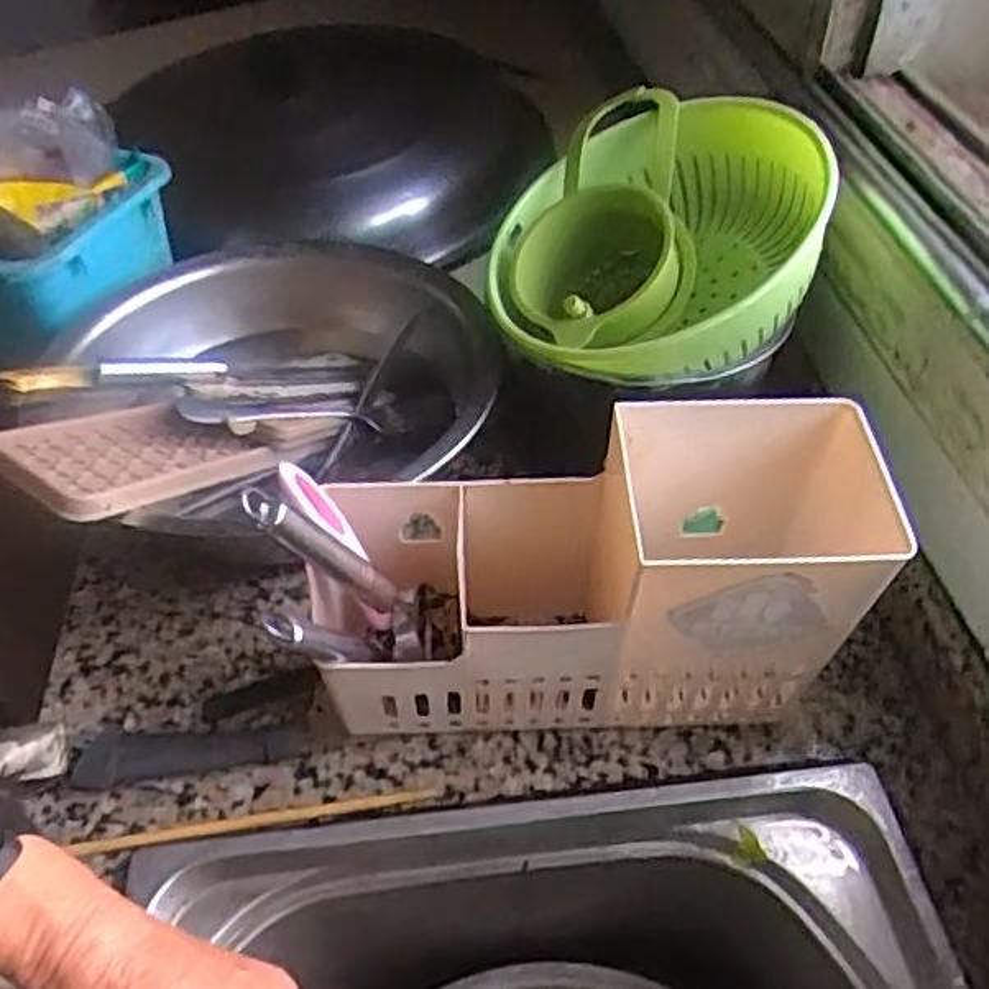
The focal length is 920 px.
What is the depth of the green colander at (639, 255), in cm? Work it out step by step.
Edge pixels: (490, 247), (823, 247)
Actual size: about 23.9 cm
Apparent size = 823 - 490 = 333 px
Distance = focal length * actual size / apparent size = 920 * 23.9 / 333 = 66.0 cm
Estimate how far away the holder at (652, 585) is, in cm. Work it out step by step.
Edge pixels: (363, 546), (914, 531)
Actual size: about 30.6 cm
Apparent size = sqrt((914 - 363)^2 + (546 - 531)^2) = 551 px
Distance = focal length * actual size / apparent size = 920 * 30.6 / 551 = 51.1 cm
